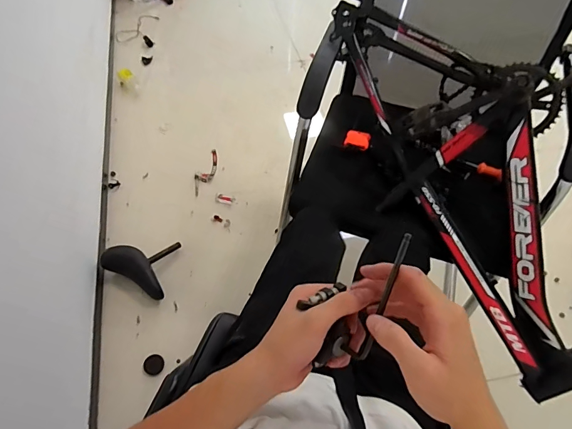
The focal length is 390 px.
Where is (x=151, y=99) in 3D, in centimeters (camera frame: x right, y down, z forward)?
(-61.4, -51.9, 174.7)

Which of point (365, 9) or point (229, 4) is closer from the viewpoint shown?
point (365, 9)

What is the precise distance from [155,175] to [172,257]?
0.38 meters

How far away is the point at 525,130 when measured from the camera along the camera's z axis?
74.6 centimetres

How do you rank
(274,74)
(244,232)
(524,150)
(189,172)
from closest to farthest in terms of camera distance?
(524,150)
(244,232)
(189,172)
(274,74)

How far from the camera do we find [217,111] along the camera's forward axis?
170.8 cm

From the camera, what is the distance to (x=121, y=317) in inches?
42.95

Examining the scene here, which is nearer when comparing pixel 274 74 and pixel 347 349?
pixel 347 349

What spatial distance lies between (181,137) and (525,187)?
1242 millimetres

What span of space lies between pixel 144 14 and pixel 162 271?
5.271ft

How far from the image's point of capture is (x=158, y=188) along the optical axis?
141.5 cm

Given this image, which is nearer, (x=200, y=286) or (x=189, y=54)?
(x=200, y=286)

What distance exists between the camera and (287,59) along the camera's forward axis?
1.96 metres

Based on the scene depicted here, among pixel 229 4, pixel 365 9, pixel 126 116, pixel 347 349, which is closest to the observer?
pixel 347 349

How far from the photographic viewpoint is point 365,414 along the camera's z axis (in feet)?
1.60

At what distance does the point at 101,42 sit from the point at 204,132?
65.1 cm

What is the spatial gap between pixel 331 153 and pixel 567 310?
93.1cm

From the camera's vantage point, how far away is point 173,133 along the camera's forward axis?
160.2 cm

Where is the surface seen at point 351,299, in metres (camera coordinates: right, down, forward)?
(0.057, 0.077, 0.347)

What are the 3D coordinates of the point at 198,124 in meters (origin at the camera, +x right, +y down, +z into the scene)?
(-0.377, -0.379, 1.644)

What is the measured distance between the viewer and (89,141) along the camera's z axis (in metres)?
1.39

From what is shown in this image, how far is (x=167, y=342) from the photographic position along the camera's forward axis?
1.09 meters

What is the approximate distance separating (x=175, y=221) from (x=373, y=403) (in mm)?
988
